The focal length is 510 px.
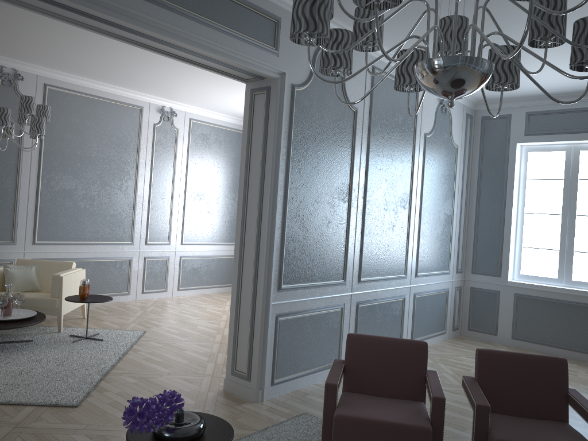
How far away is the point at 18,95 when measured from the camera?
558 centimetres

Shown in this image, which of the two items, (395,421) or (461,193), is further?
(461,193)

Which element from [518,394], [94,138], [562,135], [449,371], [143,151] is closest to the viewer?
[518,394]

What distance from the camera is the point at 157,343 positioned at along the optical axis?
4.75 m

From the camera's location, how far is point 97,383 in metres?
3.56

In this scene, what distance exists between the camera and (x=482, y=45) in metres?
1.48

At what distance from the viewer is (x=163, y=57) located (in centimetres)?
504

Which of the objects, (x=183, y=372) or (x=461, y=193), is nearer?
(x=183, y=372)

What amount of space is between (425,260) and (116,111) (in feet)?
13.8

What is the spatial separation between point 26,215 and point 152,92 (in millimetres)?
2152

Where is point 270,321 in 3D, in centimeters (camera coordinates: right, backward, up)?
(-16, -346, -75)

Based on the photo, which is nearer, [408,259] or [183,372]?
[183,372]

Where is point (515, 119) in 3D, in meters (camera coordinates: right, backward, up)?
(2.49, -5.72, 1.04)

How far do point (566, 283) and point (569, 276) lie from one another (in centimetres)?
9

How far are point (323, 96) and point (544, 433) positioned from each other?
2.56 m

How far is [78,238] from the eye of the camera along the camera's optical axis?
6180 millimetres

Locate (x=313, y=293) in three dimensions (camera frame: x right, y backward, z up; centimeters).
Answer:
(15, -383, -61)

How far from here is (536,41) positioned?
5.95ft

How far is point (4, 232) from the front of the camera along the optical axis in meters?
5.55

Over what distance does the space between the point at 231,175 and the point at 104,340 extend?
386 cm

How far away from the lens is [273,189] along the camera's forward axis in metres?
3.46

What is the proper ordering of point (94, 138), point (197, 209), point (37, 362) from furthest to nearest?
point (197, 209), point (94, 138), point (37, 362)

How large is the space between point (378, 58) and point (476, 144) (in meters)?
4.87
